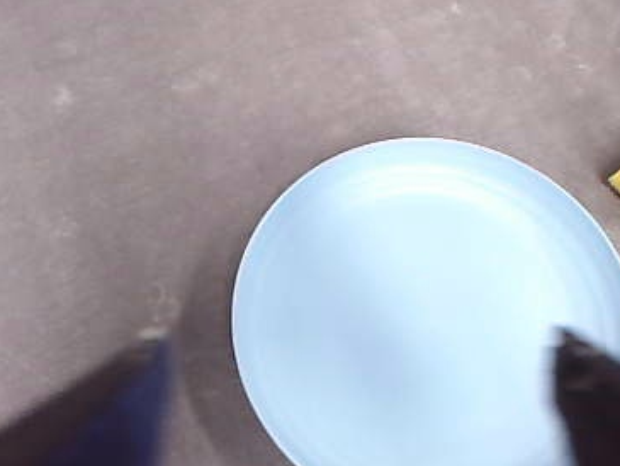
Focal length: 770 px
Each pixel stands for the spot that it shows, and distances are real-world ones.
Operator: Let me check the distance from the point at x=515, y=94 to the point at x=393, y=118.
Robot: 8.0 cm.
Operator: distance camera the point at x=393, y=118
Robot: 45.9 cm.
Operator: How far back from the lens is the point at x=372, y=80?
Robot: 47.2 cm.
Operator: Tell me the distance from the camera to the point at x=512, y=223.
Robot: 41.5 cm.
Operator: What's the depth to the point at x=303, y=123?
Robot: 45.6 cm.
